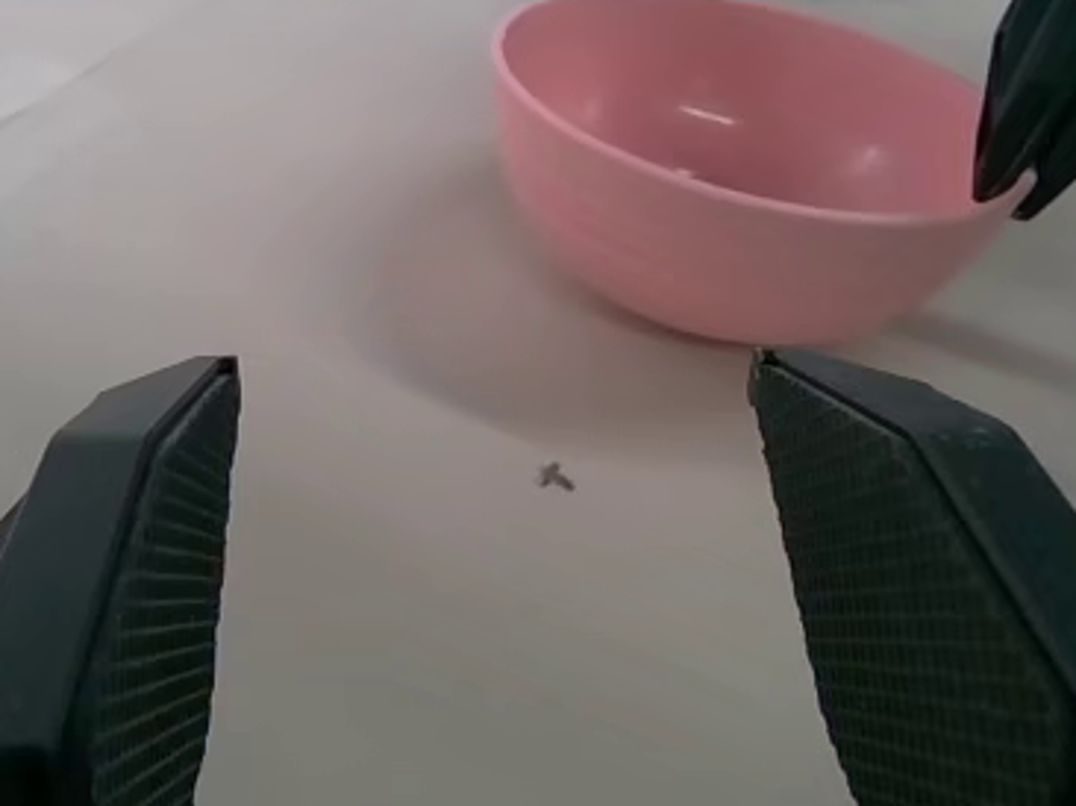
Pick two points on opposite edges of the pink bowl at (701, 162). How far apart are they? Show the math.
Actual size ≈ 11.9 cm
Endpoints: (500, 119), (1000, 226)
Size in the image = sqrt((1000 - 500)^2 + (226 - 119)^2) = 511 px
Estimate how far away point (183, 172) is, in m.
0.368
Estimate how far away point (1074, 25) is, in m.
0.256
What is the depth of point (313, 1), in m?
0.469
